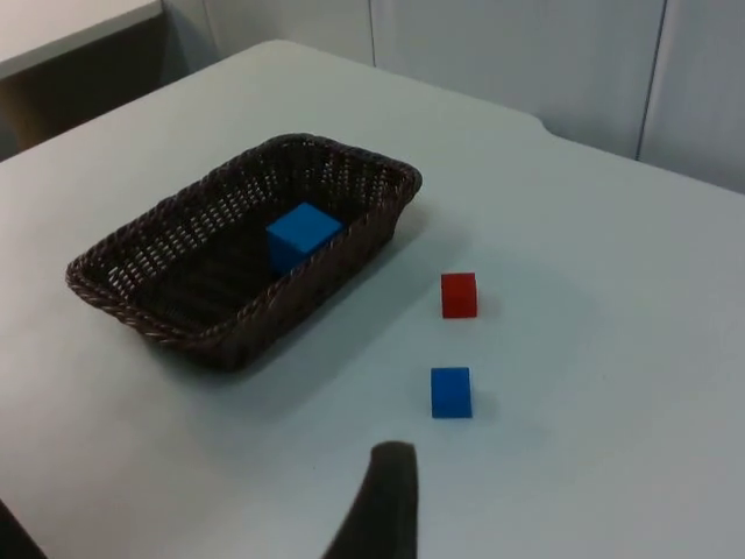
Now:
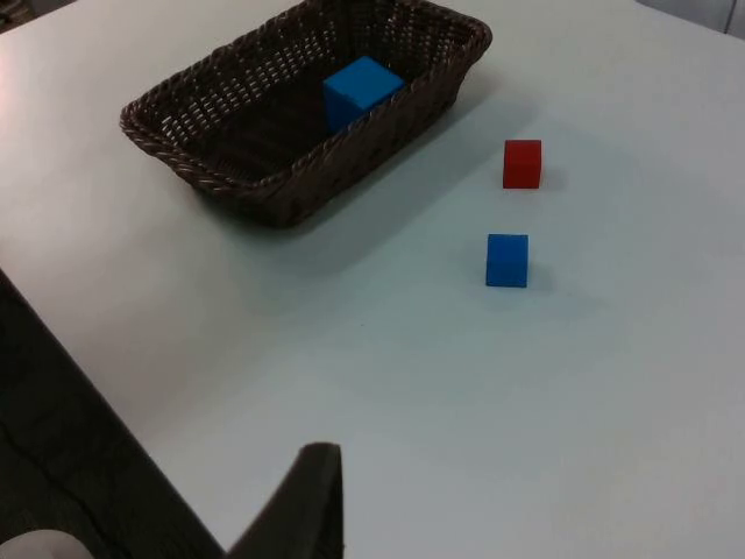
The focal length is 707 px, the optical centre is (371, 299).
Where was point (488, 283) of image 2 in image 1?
[434, 416]
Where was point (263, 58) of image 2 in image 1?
[207, 206]
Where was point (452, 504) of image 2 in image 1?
out of view
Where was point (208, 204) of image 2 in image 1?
[157, 351]
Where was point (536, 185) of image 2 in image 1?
[473, 314]
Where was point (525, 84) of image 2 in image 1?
[456, 216]
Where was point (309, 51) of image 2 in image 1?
[251, 196]
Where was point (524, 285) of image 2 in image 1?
[468, 416]
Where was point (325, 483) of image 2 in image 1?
on the gripper
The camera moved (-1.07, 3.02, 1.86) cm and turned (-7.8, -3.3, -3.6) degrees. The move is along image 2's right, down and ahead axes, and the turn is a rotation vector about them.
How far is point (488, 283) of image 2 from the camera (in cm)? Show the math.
Same point in image 1: (434, 416)
Lens distortion: small
Without the rotation = (434, 416) rotated by (7.8, 3.3, 3.6) degrees = (470, 324)
Shift in y = 324 - 283 = 41 px
Pixels from centre = 324 - 299 = 25 px
Depth = (focal length · move down - pixels from centre · move ahead) / shift = (707 · 3.02 - 25 · 1.86) / 41 = (2135.14 - 46.5) / 41 = 2088.64 / 41 = 50.9 cm
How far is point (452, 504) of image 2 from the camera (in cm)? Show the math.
Same point in image 1: out of view, so can't triangulate
Depth ≈ 40.6 cm
